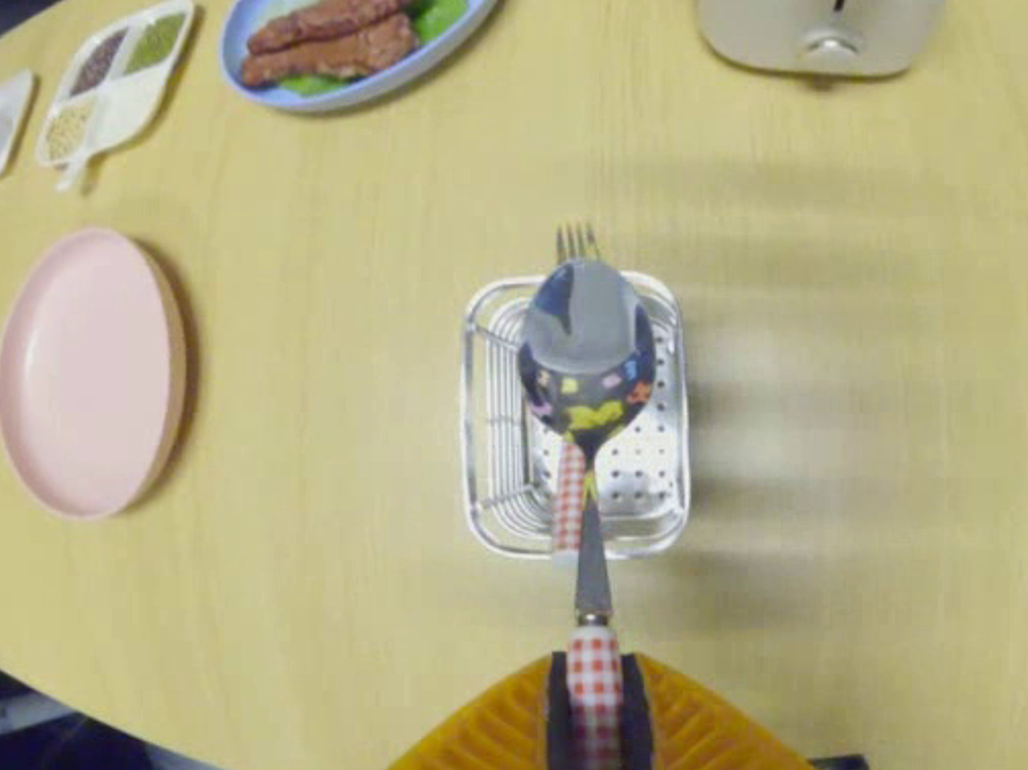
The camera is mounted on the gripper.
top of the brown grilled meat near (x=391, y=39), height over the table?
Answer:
4.0 cm
